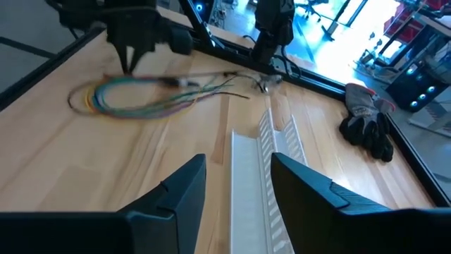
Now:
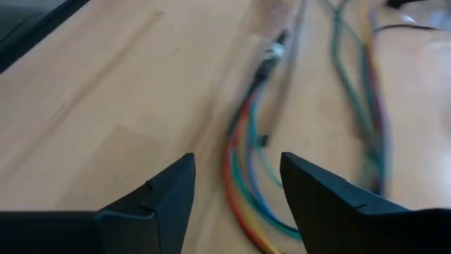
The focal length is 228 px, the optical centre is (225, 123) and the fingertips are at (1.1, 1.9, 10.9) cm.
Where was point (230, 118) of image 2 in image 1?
[141, 157]
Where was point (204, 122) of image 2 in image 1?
[127, 160]
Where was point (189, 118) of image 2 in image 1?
[117, 159]
